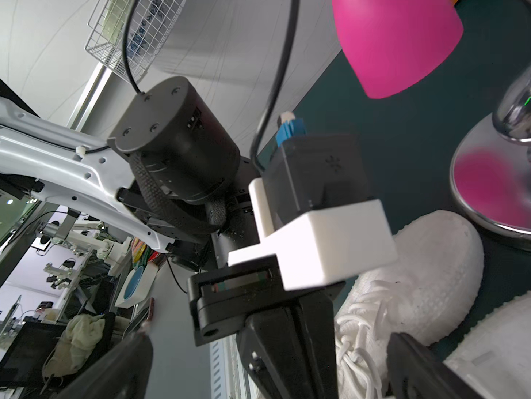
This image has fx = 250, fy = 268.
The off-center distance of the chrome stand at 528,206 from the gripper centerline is 222 millimeters to the right.
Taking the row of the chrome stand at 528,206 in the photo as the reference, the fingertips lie below it.
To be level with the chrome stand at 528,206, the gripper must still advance 124 millimeters.
